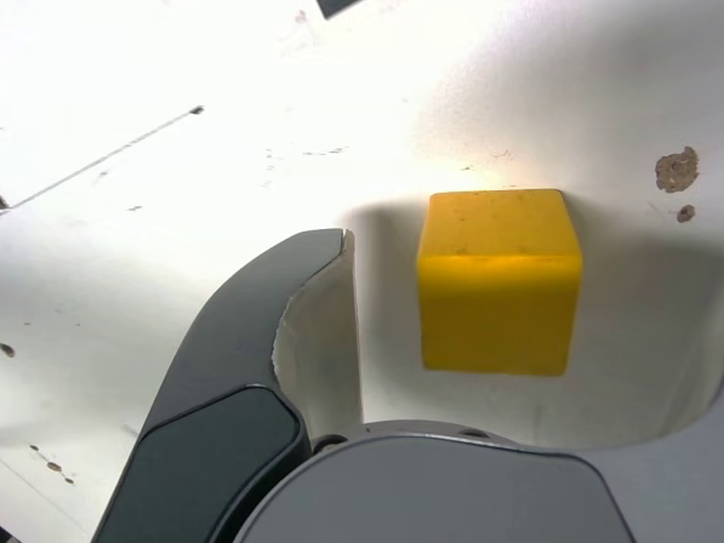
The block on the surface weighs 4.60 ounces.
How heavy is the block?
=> 4.60 ounces
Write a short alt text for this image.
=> A yellow cube sits on a scuffed white surface beside a grey gripper.
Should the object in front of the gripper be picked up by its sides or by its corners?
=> Sides
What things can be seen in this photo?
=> yellow cube, grey gripper, white marked surface
How far apart, point to point, are the pale table @ (96, 313) and the yellow cube @ (497, 285)? Tell me briefly.
=> Somewhere around 195 millimetres.
Please compare the yellow cube @ (497, 285) and the pale table @ (96, 313) and say which is nearer to the camera. Tell me briefly.
=> the yellow cube
Need depth of point (517, 343) from the camera. Tell me briefly.
=> Close to 112 millimetres.
